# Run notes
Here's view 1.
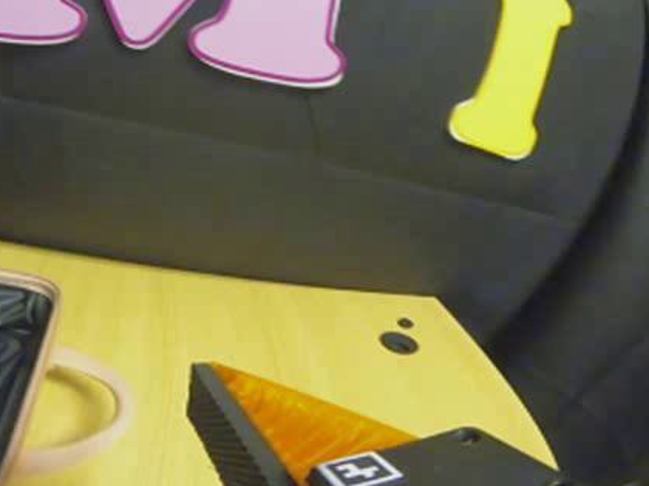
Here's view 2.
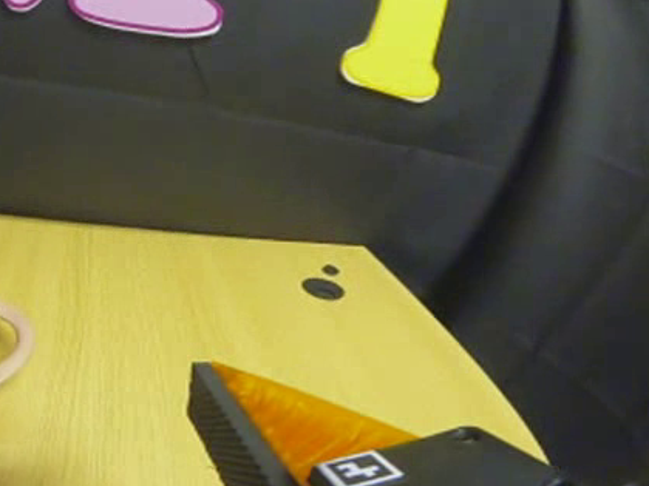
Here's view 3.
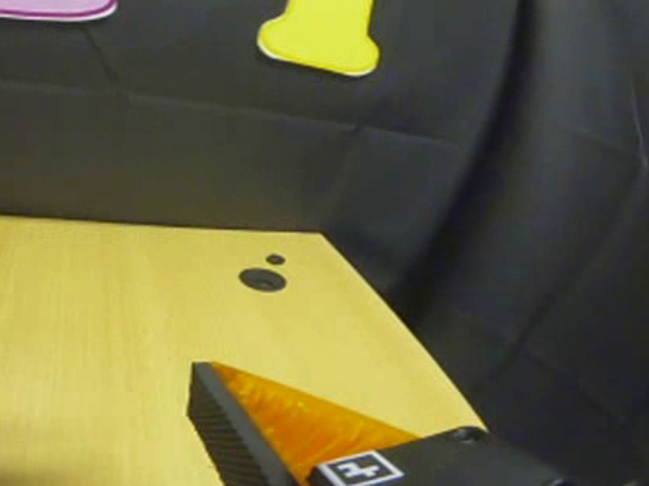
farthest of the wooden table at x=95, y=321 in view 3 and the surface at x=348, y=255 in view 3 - The surface at x=348, y=255 in view 3.
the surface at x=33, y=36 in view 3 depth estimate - 36 cm.
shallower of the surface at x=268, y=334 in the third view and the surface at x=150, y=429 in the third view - The surface at x=150, y=429 in the third view.
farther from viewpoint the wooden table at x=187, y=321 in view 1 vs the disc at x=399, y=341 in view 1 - The disc.
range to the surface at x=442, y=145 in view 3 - 76 cm.
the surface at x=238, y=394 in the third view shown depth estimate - 13 cm.
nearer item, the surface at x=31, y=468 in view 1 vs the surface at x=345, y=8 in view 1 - The surface at x=31, y=468 in view 1.
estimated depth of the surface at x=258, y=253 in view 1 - 59 cm.
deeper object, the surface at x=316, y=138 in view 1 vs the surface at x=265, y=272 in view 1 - The surface at x=265, y=272 in view 1.
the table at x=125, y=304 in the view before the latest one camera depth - 43 cm.
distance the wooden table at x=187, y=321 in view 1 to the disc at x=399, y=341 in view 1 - 32 cm.
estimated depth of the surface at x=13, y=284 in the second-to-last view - 38 cm.
